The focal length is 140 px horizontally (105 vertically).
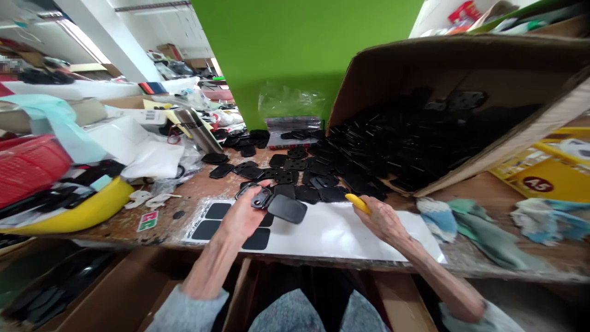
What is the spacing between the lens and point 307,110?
0.602m

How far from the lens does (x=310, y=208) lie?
1.238 feet

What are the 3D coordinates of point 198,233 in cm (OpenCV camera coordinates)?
(-23.8, 21.5, 34.4)

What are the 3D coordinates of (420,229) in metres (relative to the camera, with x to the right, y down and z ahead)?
(0.272, 0.190, 0.322)

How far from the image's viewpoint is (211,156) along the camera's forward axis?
22.97 inches

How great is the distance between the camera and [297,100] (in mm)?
569

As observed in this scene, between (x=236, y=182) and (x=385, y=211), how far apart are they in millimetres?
421

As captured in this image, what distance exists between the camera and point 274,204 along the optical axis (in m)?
0.292

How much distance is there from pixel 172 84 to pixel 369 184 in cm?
197.0

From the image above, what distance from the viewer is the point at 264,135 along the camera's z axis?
678mm

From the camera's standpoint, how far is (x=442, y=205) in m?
0.330

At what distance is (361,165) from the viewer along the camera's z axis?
44.6 cm

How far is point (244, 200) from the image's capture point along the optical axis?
250 millimetres

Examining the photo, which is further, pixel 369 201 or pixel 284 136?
pixel 284 136

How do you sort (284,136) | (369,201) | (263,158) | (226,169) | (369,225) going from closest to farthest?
(369,225), (369,201), (226,169), (263,158), (284,136)

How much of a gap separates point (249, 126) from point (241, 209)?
1.878ft

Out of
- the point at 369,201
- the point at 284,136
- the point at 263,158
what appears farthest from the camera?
the point at 284,136

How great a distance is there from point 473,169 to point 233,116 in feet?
3.347

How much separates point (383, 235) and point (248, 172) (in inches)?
16.71

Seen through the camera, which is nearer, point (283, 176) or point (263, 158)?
point (283, 176)

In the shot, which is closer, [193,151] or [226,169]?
[226,169]

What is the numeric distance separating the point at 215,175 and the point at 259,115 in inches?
14.46

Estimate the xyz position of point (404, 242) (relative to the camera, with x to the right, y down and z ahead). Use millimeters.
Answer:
(166, 161, 227)
